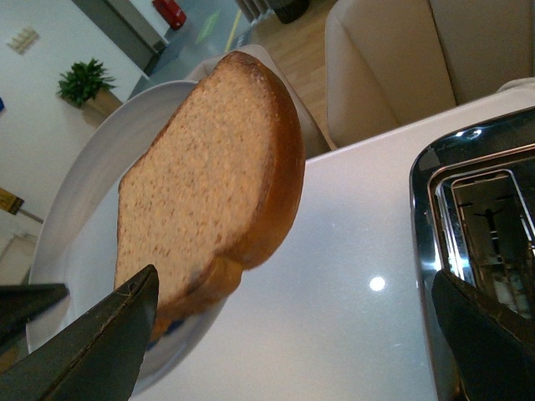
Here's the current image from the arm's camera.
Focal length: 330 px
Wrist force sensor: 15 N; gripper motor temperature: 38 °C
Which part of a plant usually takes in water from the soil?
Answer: The roots
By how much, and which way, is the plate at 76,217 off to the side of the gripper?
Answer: For the plate at 76,217: 163 mm left.
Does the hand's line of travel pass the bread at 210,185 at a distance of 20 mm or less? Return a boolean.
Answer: False
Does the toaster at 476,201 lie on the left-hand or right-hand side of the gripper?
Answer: Going by the photo, right.
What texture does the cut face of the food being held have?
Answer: Porous and crumbly
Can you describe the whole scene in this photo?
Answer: A slice of bread is held up near a round white plate, above a glossy white table. A shiny black appliance with a slot sits on the right, and dark gripper fingers show at the lower edges. Pale padded seats, a potted plant and a red object are in the background.
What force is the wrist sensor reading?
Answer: The wrist sensor is reading 15 N.
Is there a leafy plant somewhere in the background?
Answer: Yes, there is a green leafy plant in the background.
